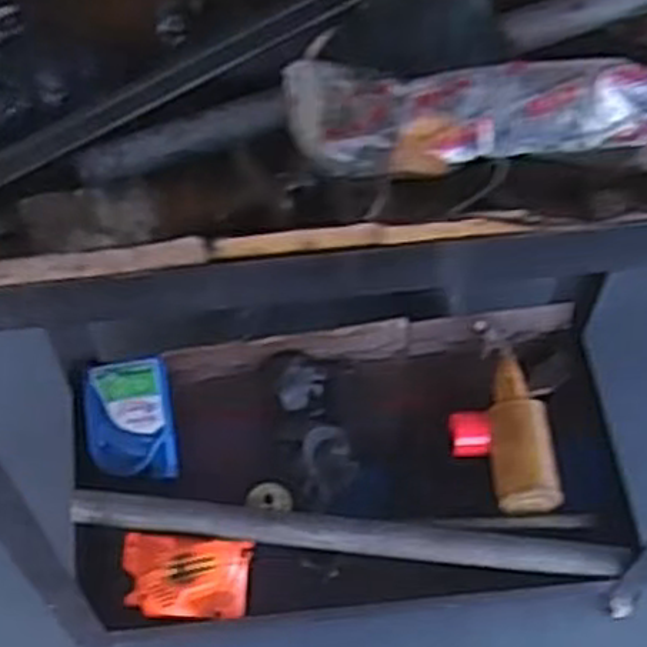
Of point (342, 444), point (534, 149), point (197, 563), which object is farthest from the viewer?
point (342, 444)

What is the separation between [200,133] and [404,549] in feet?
2.50

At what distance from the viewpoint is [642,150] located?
2.593ft

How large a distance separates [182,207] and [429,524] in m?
0.76

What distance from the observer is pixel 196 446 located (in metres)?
1.49

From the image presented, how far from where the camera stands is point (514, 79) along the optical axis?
77.8 cm

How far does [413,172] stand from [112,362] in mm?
912

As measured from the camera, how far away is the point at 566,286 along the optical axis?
158.0cm

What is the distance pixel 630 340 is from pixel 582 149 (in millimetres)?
1084

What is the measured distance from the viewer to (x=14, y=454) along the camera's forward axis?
1.49 metres

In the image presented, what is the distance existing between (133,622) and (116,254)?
0.80 m

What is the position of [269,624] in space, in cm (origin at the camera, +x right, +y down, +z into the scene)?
(-8.0, 44.5, 139.1)

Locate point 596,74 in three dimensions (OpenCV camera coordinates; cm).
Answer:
(19.9, -17.9, 77.5)

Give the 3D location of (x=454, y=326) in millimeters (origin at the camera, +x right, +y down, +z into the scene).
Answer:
(207, 10, 1593)

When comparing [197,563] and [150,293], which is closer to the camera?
[197,563]

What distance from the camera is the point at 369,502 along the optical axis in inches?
56.27

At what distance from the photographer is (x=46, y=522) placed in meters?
1.52

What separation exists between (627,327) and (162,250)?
4.157 feet

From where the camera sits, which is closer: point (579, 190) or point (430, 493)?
point (579, 190)

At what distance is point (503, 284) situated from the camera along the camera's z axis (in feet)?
5.23

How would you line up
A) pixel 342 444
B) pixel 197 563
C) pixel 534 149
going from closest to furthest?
pixel 534 149 → pixel 197 563 → pixel 342 444

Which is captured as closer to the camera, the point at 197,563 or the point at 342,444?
the point at 197,563

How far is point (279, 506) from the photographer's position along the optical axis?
1437mm
